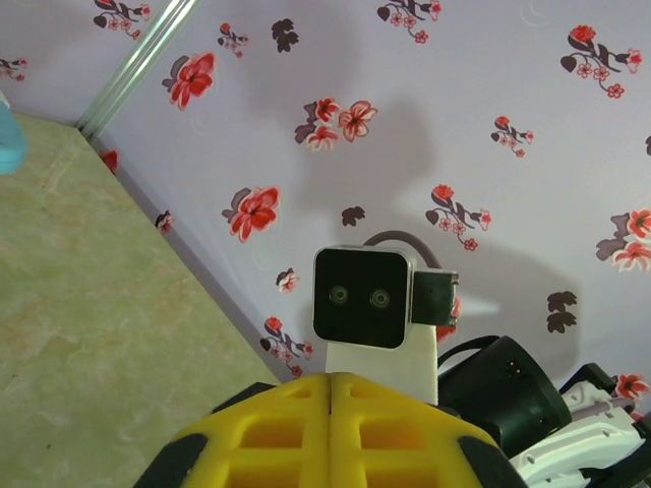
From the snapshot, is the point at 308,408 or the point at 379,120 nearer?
the point at 308,408

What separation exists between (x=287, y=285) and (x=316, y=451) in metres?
0.67

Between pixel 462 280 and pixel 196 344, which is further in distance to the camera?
pixel 462 280

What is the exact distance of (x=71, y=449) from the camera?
347 mm

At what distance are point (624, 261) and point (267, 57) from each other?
663 millimetres

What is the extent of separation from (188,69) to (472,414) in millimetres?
754

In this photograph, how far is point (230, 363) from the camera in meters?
0.59

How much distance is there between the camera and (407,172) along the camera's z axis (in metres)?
0.66

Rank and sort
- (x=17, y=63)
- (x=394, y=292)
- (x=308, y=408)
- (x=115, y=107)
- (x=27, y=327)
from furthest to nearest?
1. (x=115, y=107)
2. (x=17, y=63)
3. (x=27, y=327)
4. (x=394, y=292)
5. (x=308, y=408)

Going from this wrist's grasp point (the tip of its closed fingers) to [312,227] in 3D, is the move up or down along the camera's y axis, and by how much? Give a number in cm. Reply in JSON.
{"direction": "up", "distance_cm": 5.9}

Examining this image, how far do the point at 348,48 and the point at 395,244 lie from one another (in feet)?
1.11

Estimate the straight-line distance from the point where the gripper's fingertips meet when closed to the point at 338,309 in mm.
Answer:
78

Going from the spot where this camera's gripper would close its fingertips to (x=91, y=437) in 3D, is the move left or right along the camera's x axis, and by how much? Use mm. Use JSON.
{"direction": "left", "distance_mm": 218}

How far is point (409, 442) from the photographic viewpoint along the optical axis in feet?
0.23

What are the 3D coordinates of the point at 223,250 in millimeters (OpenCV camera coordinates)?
(-192, 13, 750)

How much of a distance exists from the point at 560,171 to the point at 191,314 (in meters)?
0.60

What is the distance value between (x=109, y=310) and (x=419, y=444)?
51.2cm

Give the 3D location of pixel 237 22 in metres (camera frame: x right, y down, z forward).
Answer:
(-0.158, -0.397, 0.714)

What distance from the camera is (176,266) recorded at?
66.9cm

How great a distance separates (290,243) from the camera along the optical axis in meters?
0.72

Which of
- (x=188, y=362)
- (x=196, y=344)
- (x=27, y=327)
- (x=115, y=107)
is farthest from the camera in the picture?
(x=115, y=107)

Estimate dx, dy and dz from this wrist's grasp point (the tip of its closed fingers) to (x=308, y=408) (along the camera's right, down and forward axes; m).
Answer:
(-0.004, 0.000, -0.023)

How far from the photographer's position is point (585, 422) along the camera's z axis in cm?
34.1

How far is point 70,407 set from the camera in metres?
0.37

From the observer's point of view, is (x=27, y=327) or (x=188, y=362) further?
(x=188, y=362)

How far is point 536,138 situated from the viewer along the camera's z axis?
0.61m

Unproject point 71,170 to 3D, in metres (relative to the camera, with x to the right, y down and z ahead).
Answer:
(-0.411, -0.119, 0.642)
